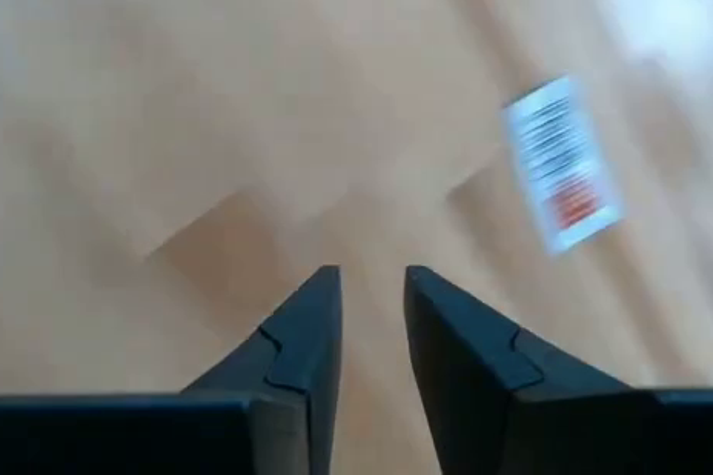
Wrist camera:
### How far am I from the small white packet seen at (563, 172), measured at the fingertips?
Around 122 millimeters, I'd say.

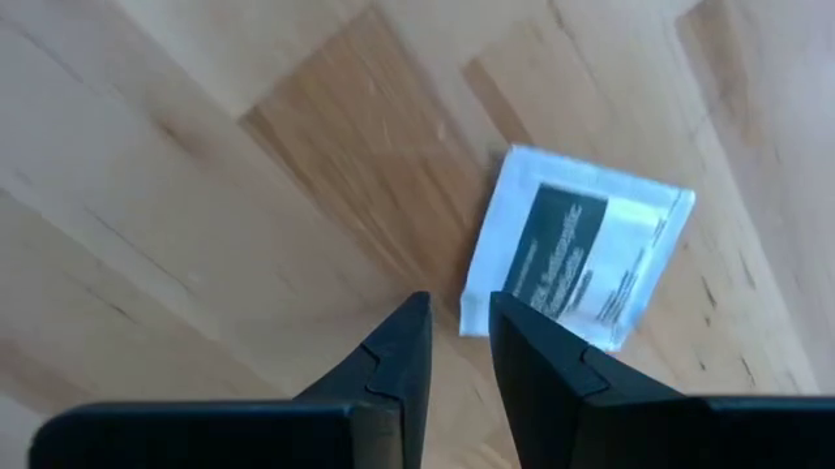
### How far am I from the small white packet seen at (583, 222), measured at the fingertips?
Around 39 millimeters, I'd say.

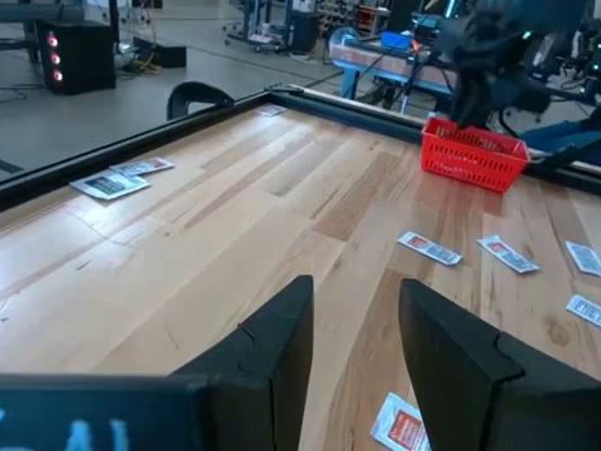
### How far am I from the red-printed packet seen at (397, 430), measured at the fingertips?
Around 166 millimeters, I'd say.

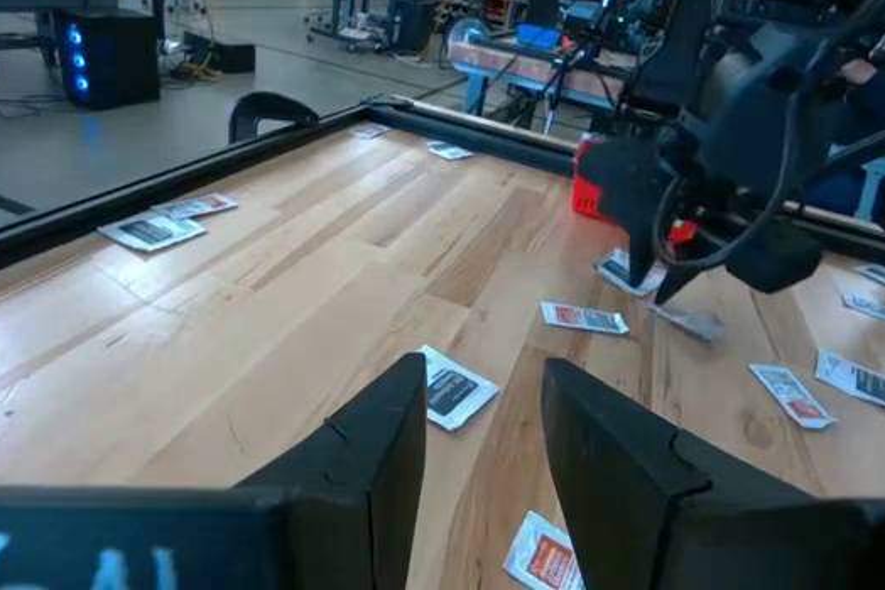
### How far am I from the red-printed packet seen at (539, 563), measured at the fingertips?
Around 166 millimeters, I'd say.

